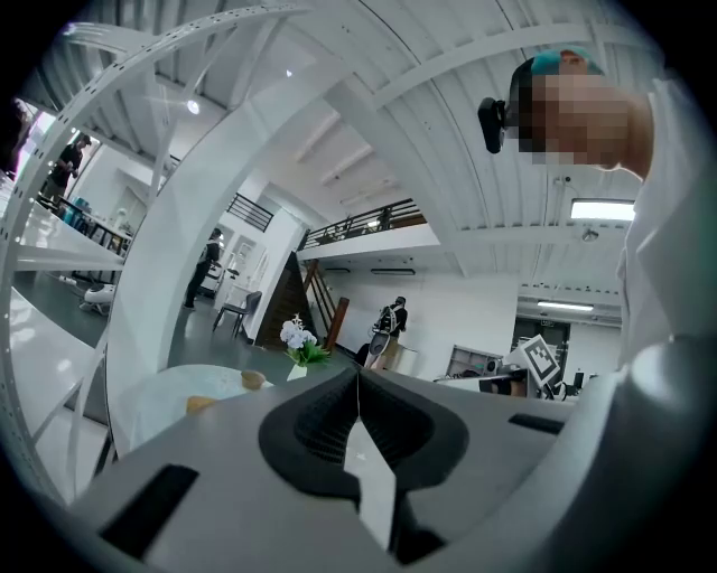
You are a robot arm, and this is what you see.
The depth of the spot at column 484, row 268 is 2.81 m.
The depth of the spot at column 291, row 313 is 3.50 m.
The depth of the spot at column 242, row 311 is 2.34 m.
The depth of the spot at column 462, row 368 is 2.47 m.
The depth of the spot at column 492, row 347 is 2.31 m.
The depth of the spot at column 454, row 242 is 2.23 m.
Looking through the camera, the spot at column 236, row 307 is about 2.39 m away.
